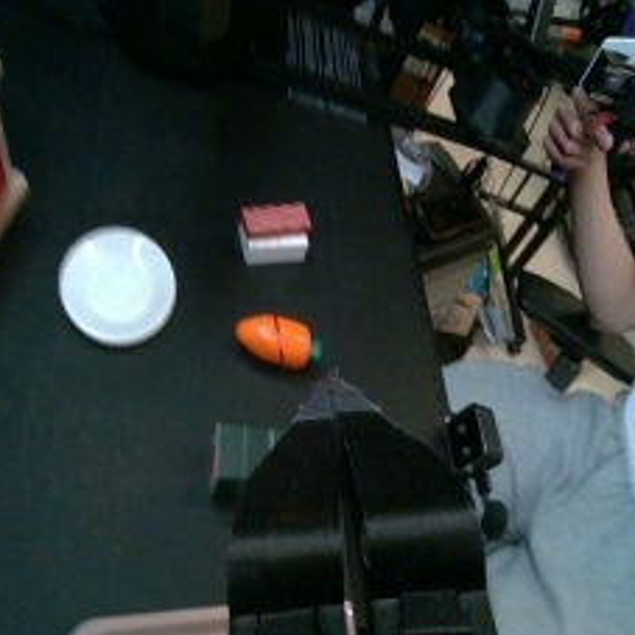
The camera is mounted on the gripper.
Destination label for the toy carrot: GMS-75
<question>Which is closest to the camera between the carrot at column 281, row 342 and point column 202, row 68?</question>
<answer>The carrot at column 281, row 342 is closer to the camera.</answer>
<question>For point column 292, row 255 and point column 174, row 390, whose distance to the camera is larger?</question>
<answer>Point column 292, row 255, it's more distant.</answer>
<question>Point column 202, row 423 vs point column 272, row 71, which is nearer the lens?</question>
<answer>Point column 202, row 423 is nearer the lens.</answer>
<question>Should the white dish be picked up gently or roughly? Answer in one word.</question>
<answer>Gently</answer>
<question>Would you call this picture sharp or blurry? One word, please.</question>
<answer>Blurry</answer>
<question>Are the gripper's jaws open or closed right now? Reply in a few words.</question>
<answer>They are closed</answer>
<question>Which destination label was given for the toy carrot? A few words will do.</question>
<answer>GMS-75</answer>
